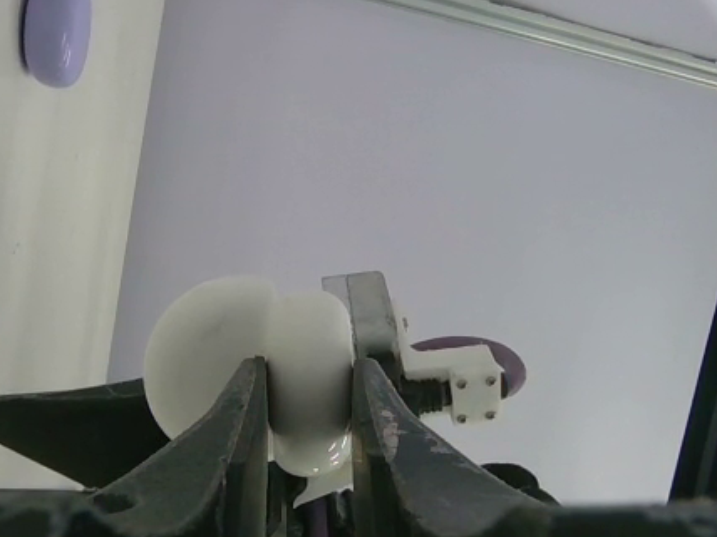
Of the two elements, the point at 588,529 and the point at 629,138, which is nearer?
the point at 588,529

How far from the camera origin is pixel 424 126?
3.051 ft

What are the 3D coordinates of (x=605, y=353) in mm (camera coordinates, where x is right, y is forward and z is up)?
(385, 1041, -134)

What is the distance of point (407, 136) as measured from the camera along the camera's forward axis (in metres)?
0.926

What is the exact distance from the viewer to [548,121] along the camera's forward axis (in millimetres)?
973

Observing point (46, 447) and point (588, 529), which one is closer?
point (588, 529)

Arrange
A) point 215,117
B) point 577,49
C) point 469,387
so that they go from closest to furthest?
1. point 469,387
2. point 215,117
3. point 577,49

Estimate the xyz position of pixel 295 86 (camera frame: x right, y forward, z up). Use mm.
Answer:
(-86, 882, 246)

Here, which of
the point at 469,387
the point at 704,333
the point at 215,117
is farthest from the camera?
the point at 704,333

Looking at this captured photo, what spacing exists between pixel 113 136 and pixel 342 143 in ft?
1.354

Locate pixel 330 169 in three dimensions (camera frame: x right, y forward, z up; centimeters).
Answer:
(-3.9, 90.6, 13.6)

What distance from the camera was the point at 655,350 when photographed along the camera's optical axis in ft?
3.488

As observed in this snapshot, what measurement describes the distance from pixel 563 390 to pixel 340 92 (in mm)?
566

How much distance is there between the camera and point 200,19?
2.768ft

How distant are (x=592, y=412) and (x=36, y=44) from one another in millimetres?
987

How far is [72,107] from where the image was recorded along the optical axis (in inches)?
14.89

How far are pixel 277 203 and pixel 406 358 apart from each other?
710 mm

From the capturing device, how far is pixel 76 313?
0.507 metres

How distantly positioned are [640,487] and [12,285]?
1063 mm

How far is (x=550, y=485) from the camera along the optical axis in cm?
104.4

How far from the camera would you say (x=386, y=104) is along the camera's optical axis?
2.997ft

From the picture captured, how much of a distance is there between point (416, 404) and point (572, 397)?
0.903 metres

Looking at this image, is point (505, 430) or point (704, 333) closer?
point (505, 430)
